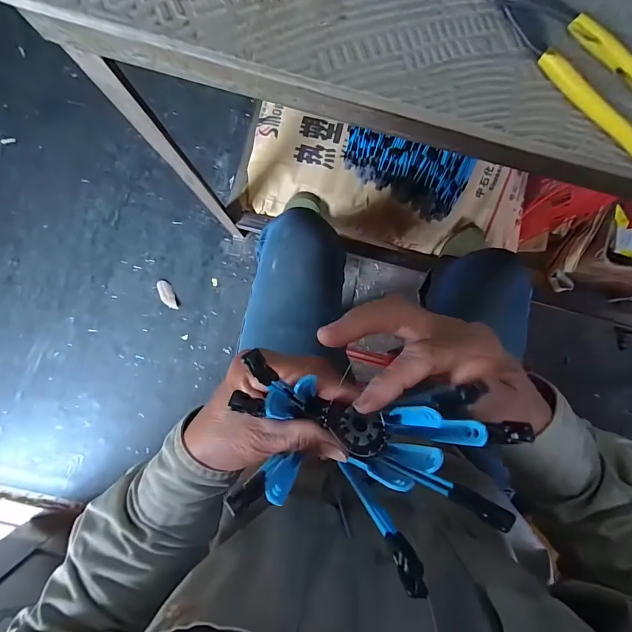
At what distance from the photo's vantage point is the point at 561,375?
966mm

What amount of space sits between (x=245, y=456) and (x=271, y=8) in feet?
0.986

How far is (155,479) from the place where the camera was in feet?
0.853

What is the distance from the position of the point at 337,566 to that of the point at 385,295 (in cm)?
84.7

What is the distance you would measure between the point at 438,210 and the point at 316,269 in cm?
44.8

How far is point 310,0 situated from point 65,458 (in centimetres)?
112.0

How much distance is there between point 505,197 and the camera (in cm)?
84.2

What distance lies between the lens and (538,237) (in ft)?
2.917

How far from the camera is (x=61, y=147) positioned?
1.012m

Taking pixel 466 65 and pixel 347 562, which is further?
pixel 466 65

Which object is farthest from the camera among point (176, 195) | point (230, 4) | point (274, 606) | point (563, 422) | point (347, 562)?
point (176, 195)

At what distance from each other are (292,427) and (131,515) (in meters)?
0.135

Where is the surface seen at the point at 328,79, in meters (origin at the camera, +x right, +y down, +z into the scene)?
(0.010, -0.168, 0.277)

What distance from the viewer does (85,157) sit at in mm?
1010

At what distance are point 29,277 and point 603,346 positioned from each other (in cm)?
147.2

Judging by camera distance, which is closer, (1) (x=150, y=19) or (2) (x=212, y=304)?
(1) (x=150, y=19)

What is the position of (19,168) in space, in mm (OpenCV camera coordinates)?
(-740, -369, 1014)

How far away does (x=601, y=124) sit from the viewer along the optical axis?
0.899ft

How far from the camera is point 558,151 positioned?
27.6cm

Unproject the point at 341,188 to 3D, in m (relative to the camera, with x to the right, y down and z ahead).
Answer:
(0.056, -0.274, 0.835)

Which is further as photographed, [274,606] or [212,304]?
[212,304]

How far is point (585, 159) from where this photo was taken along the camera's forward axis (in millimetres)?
276

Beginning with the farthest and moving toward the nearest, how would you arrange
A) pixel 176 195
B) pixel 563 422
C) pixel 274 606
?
1. pixel 176 195
2. pixel 563 422
3. pixel 274 606
